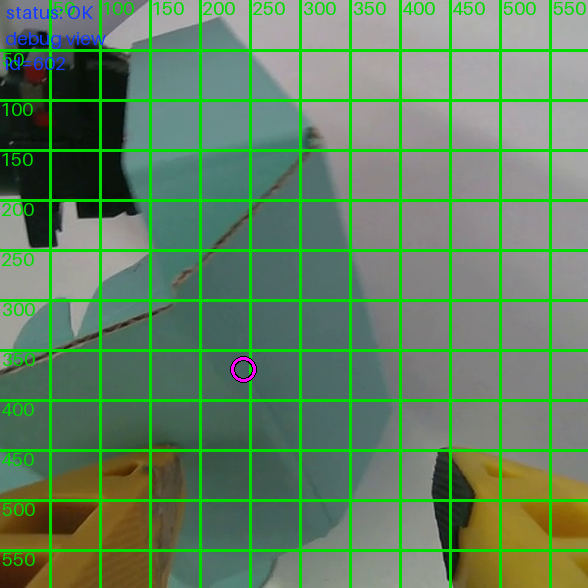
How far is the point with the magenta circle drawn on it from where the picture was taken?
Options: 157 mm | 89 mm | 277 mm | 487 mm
89 mm

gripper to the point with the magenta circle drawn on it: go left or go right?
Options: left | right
left

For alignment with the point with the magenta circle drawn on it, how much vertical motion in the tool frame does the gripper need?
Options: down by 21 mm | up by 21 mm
up by 21 mm

